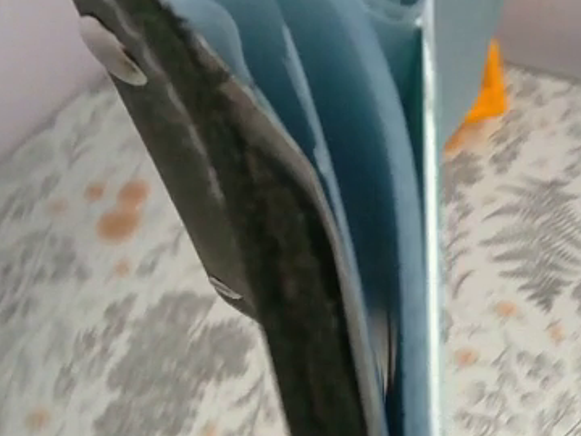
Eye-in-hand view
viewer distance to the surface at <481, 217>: 0.63 metres.
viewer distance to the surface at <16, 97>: 0.73 metres.
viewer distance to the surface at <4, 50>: 0.70 metres.
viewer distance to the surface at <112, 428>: 0.53 metres.
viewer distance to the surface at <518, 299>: 0.57 metres.
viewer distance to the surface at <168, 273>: 0.62 metres.
